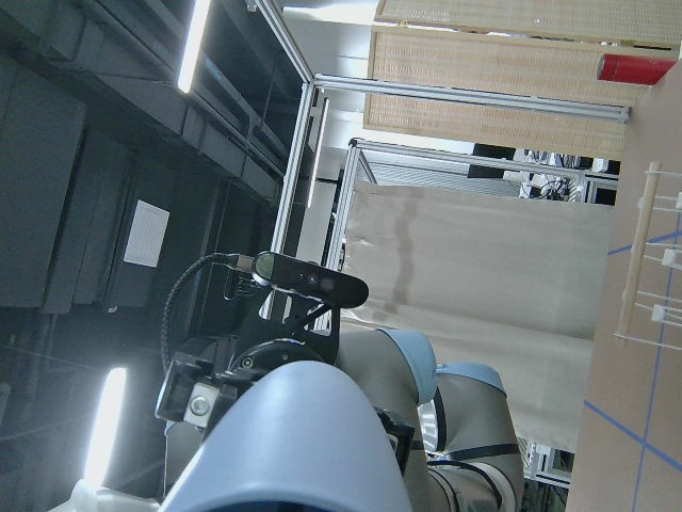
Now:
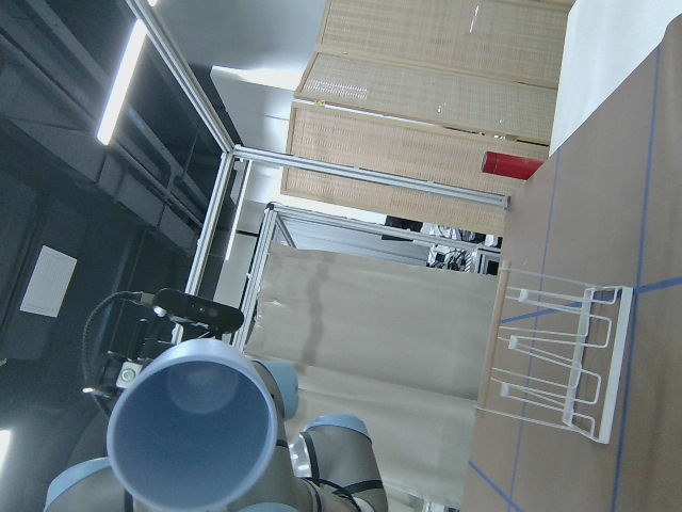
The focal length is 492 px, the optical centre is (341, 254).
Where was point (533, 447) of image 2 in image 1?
[672, 384]
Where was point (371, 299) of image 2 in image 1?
[464, 235]
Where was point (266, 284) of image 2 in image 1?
[353, 223]
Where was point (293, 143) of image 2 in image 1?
[375, 72]
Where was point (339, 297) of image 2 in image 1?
[429, 234]
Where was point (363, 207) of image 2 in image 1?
[452, 137]
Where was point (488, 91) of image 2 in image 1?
out of view
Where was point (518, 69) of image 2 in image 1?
out of view
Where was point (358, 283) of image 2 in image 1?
[449, 218]
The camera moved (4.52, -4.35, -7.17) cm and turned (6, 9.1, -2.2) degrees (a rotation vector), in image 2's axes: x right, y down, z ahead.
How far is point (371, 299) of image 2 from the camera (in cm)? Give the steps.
Same point in image 1: (464, 235)
Lens distortion: small
Corrected for the turn = (464, 235) rotated by (-6, -9.1, 2.2) degrees = (383, 290)
Disparity in x = 383 − 371 = 12 px
Pixels from centre = 383 − 341 = 42 px
Depth = (focal length × move right − pixels from centre × move ahead) / disparity = (492 × 4.52 − 42 × (-7.17)) / 12 = (2223.84 − (-301.14)) / 12 = 2524.98 / 12 = 210.4 cm
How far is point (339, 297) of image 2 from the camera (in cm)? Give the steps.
Same point in image 1: (429, 234)
Lens distortion: small
Corrected for the turn = (429, 234) rotated by (-6, -9.1, 2.2) degrees = (350, 287)
Disparity in x = 350 − 339 = 11 px
Pixels from centre = 350 − 341 = 9 px
Depth = (focal length × move right − pixels from centre × move ahead) / disparity = (492 × 4.52 − 9 × (-7.17)) / 11 = (2223.84 − (-64.53)) / 11 = 2288.37 / 11 = 208.0 cm
